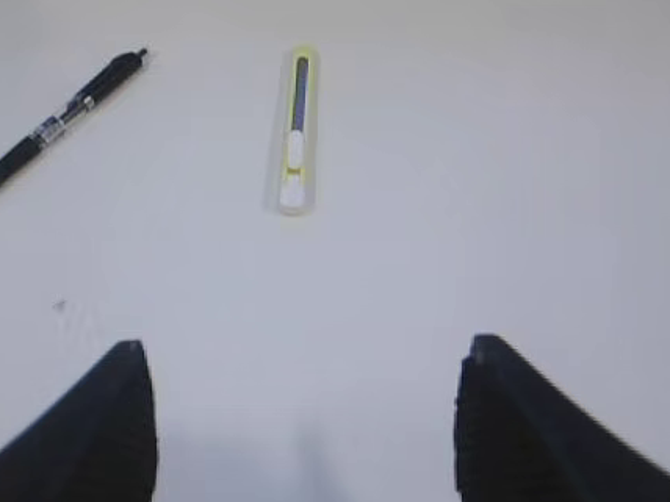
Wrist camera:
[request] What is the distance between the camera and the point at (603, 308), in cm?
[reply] 39.4
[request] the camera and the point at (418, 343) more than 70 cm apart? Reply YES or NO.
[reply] NO
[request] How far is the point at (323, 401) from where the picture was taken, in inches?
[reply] 14.4
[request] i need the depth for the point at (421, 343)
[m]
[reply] 0.381
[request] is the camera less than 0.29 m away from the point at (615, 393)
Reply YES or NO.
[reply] NO
